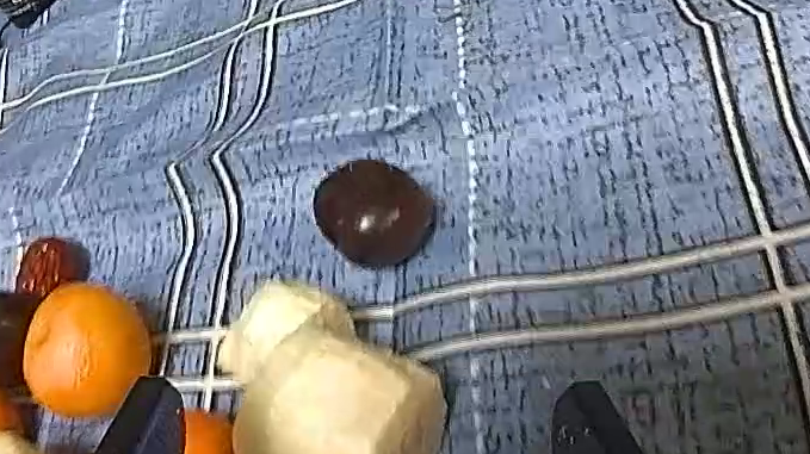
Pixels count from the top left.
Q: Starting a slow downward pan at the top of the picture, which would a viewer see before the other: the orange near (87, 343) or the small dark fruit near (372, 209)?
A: the small dark fruit
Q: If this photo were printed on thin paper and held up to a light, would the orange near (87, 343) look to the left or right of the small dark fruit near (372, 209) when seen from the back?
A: right
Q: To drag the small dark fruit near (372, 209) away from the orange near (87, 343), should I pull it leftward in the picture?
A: no
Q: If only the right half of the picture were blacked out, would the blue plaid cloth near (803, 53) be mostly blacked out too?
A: yes
